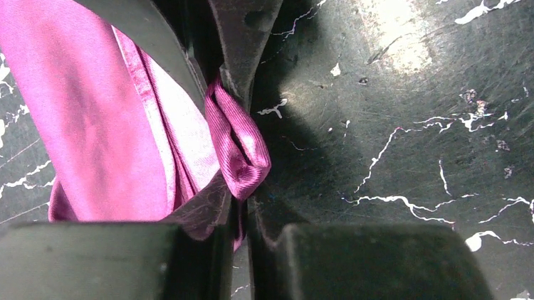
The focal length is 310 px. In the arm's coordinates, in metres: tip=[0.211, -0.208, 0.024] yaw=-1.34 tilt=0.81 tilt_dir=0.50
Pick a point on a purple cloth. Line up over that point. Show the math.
Purple cloth: at (136, 159)
Where the gripper would land: (247, 163)
Error right in the image ≈ -0.062 m
Error up in the image ≈ -0.001 m
Image right, in the arm's axes = (cos(yaw), sin(yaw)) = (cos(-1.34), sin(-1.34)) = (0.229, -0.973)
Image up, in the arm's axes = (-sin(yaw), cos(yaw)) = (0.973, 0.229)
Move = error right × image right + error up × image up = -0.062 × (0.229, -0.973) + (-0.001) × (0.973, 0.229) = (-0.015, 0.060) m
Goal = tip + move = (0.211, -0.208) + (-0.015, 0.060) = (0.196, -0.148) m
Distance to move = √((-0.015)² + 0.060²) = 0.062 m
Lined up to begin with (within 0.02 m)? 0.062 ≥ 0.02, so no
